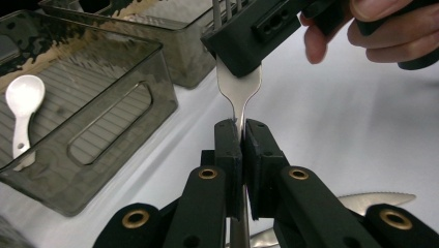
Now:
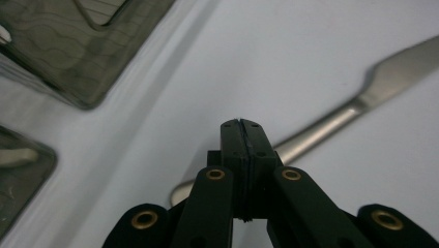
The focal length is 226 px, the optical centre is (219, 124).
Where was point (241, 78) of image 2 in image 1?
hidden
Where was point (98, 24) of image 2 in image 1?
[86, 163]
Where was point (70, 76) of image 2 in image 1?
[59, 199]
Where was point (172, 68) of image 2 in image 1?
[138, 187]
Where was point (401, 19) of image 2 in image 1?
[316, 161]
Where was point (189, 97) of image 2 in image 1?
hidden
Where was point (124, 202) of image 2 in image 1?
out of view
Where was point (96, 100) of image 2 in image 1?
[77, 210]
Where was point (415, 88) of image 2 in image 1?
hidden
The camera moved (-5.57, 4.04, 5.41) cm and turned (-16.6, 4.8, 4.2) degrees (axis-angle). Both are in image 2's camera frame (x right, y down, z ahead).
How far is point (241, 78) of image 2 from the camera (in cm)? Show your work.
Same point in image 1: hidden, so can't triangulate
Estimated depth ≈ 14.2 cm
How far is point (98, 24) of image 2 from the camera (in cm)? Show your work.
Same point in image 1: (86, 163)
Lens distortion: small
Corrected for the turn = (86, 163) rotated by (16.6, -4.8, -4.2) degrees = (62, 108)
Parallax in y = 108 - 24 = 84 px
Pixels from centre = 108 - 124 = -16 px
Depth = (focal length * move down - pixels from centre * move ahead) / parallax = (226 * 4.04 - (-16) * 5.41) / 84 = (913.04 - (-86.56)) / 84 = 999.6 / 84 = 11.9 cm
